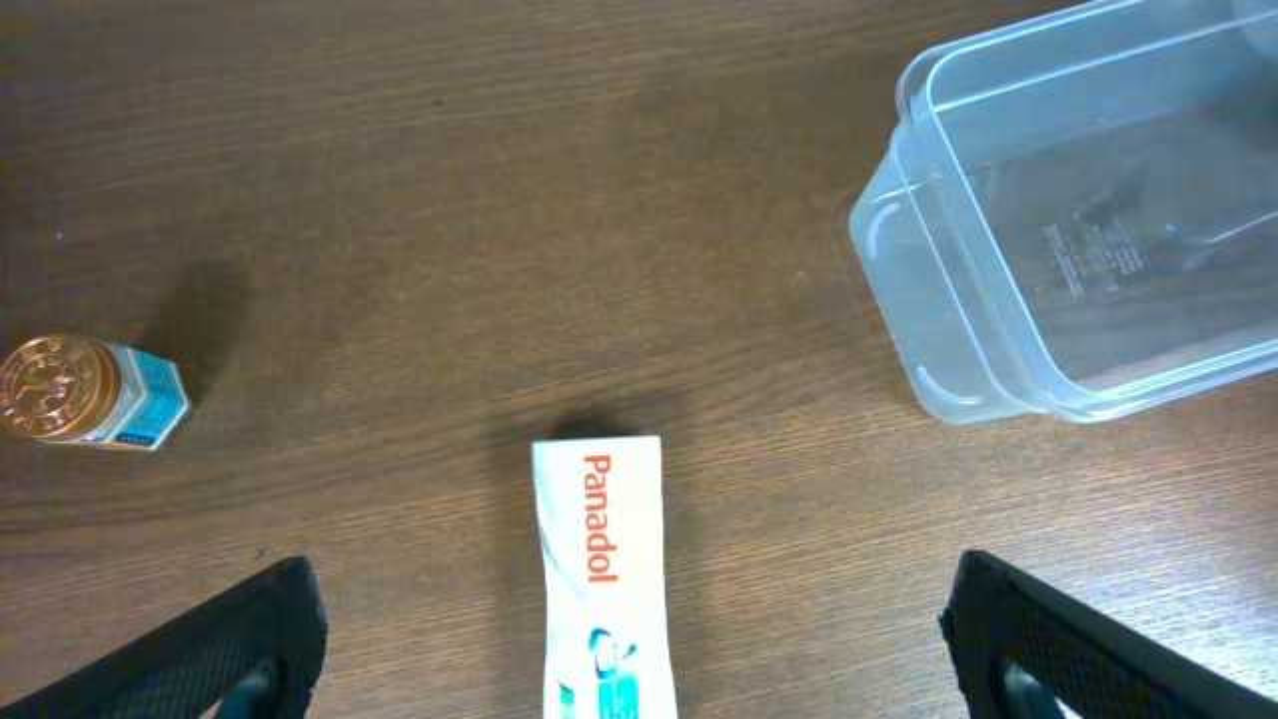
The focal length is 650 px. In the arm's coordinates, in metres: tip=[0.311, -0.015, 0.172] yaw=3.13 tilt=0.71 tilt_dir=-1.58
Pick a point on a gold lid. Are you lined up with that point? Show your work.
Gold lid: at (60, 372)
Going straight down, the gripper lands at: (639, 555)
Error right in the image ≈ -0.209 m
Error up in the image ≈ 0.061 m
Image right, in the arm's axes = (cos(yaw), sin(yaw)) = (cos(3.13), sin(3.13)) = (-1.000, 0.012)
Image up, in the arm's axes = (-sin(yaw), cos(yaw)) = (-0.012, -1.000)
Move = error right × image right + error up × image up = -0.209 × (-1.000, 0.012) + 0.061 × (-0.012, -1.000) = (0.208, -0.064) m
Goal = tip + move = (0.311, -0.015) + (0.208, -0.064) = (0.519, -0.079) m
Distance to move = √(0.208² + (-0.064)²) = 0.218 m
Lined up (within 0.02 m)? 0.218 ≥ 0.02, so no
